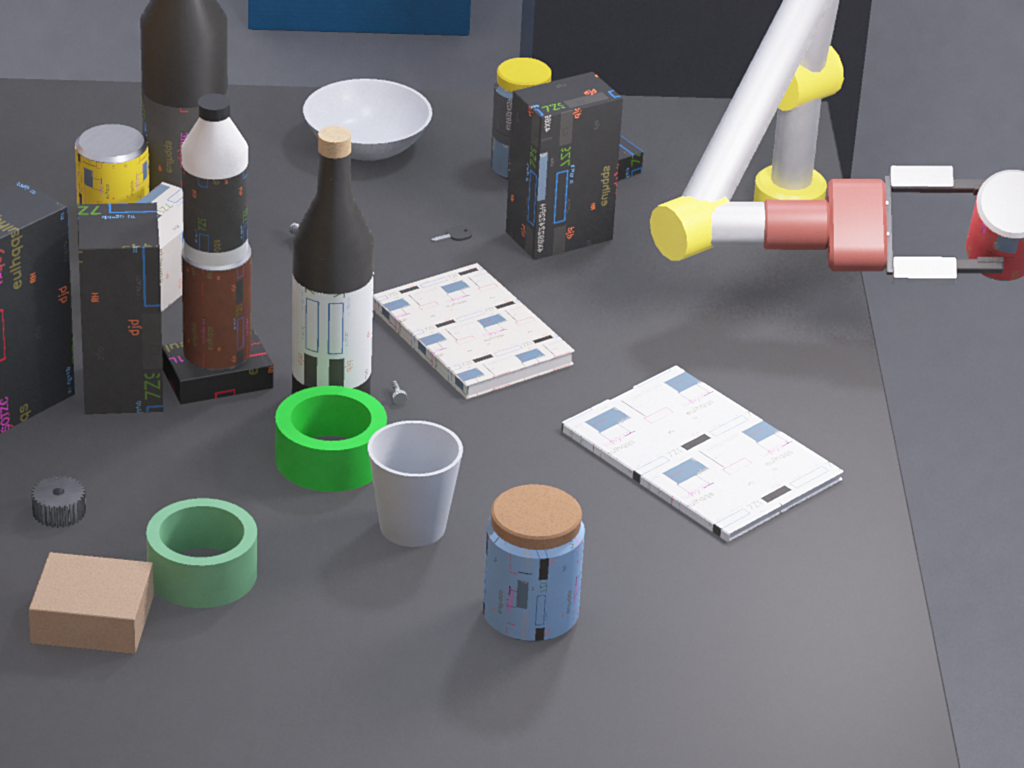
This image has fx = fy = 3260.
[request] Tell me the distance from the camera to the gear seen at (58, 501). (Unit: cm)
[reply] 297
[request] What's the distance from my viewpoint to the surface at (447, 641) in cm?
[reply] 287
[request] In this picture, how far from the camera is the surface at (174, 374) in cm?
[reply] 315
